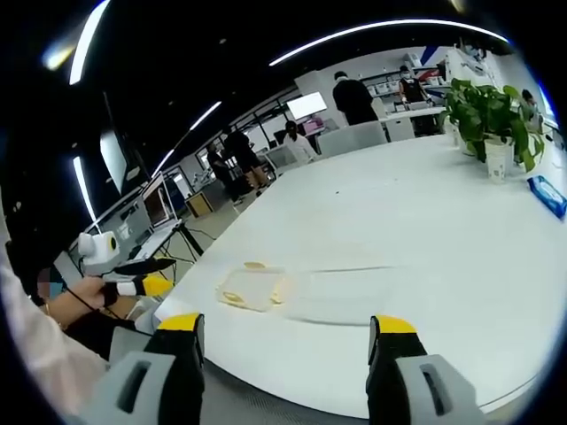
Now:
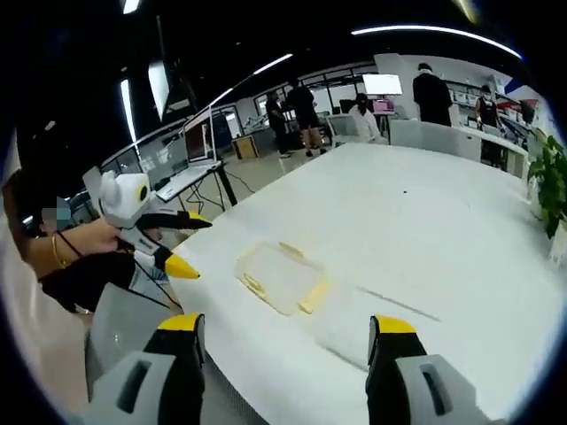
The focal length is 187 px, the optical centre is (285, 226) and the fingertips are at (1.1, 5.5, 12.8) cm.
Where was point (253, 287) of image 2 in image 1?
[233, 300]
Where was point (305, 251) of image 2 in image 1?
[265, 262]
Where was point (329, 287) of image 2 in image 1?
[291, 280]
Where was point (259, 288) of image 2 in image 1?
[238, 299]
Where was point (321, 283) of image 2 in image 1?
[284, 279]
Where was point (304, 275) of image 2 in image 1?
[270, 279]
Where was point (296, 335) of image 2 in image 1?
[275, 321]
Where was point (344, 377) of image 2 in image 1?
[318, 337]
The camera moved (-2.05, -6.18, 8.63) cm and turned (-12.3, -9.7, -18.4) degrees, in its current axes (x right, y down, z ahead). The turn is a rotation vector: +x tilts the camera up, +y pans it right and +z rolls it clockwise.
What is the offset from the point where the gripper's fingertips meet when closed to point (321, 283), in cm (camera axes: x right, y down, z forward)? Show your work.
In image 1: (284, 279)
Lens distortion: small
Corrected for the turn = (284, 279) rotated by (12.3, 9.7, 18.4) degrees = (305, 240)
Disparity in y = 240 - 283 = -43 px
Pixels from centre = 240 - 226 = 14 px
Depth = (focal length * move down - pixels from centre * move ahead) / disparity = (187 * (-6.18) - 14 * 8.63) / (-43) = (-1155.66 - 120.82) / (-43) = -1276.48 / (-43) = 29.7 cm
Right of the camera: about 6.0 cm
Down from the camera: about 9.6 cm
Offset = (right, down, depth) - fingertips = (6.0, 9.6, 29.7) - (1.1, 5.5, 12.8) = (4.9, 4.1, 16.9) cm
Would the fingertips close on that exact spot? no
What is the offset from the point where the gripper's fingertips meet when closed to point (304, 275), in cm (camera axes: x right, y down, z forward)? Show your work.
In image 1: (270, 279)
Lens distortion: small
Corrected for the turn = (270, 279) rotated by (12.3, 9.7, 18.4) degrees = (292, 236)
Disparity in y = 236 - 275 = -39 px
Pixels from centre = 236 - 226 = 10 px
Depth = (focal length * move down - pixels from centre * move ahead) / disparity = (187 * (-6.18) - 10 * 8.63) / (-39) = (-1155.66 - 86.3) / (-39) = -1241.96 / (-39) = 31.8 cm
Right of the camera: about 3.4 cm
Down from the camera: about 8.7 cm
Offset = (right, down, depth) - fingertips = (3.4, 8.7, 31.8) - (1.1, 5.5, 12.8) = (2.3, 3.2, 19.0) cm
Would the fingertips close on that exact spot? no
